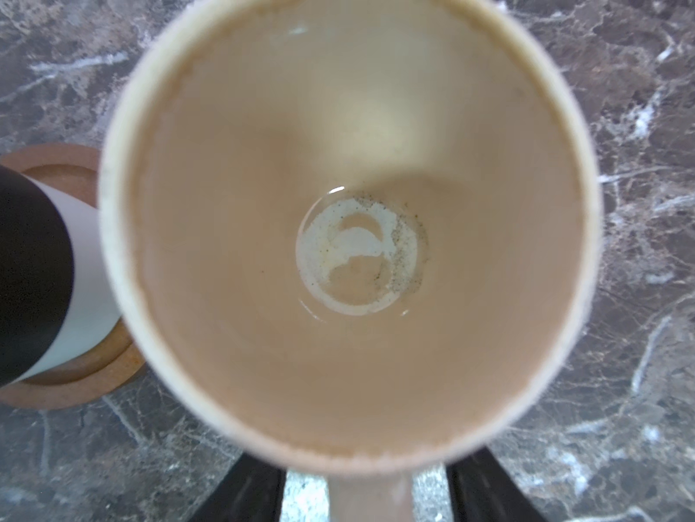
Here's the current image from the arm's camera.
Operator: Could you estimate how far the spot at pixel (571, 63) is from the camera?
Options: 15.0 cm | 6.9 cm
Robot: 15.0 cm
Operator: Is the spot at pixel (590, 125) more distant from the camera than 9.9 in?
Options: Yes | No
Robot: No
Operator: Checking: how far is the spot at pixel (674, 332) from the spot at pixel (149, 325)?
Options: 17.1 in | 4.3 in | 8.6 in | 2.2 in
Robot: 8.6 in
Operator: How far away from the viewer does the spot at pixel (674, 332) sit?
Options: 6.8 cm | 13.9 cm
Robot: 13.9 cm
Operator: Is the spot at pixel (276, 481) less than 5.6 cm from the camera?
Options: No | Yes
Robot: No
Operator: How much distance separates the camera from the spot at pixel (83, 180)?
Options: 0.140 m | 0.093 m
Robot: 0.140 m
